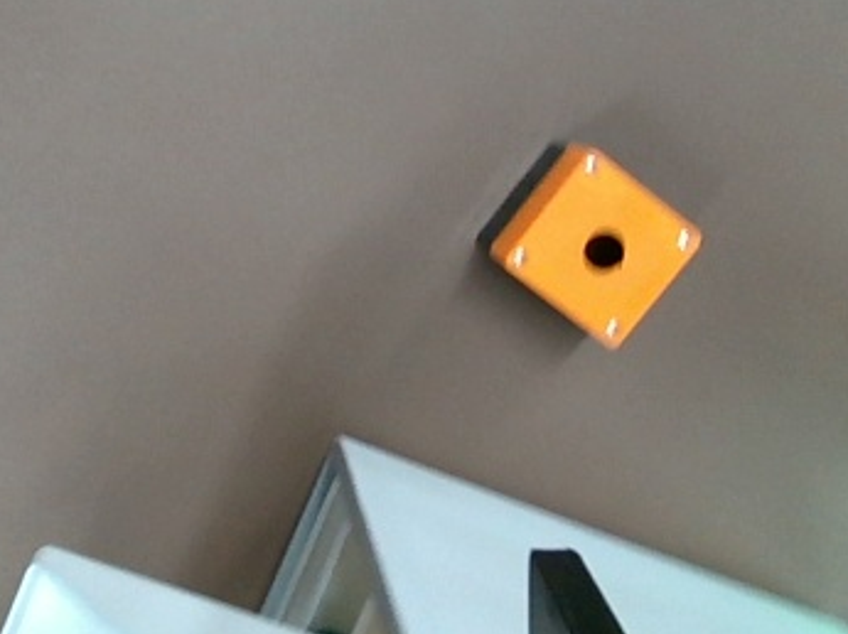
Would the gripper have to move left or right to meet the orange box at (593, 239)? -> right
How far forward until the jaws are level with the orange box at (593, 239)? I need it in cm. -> 32.3
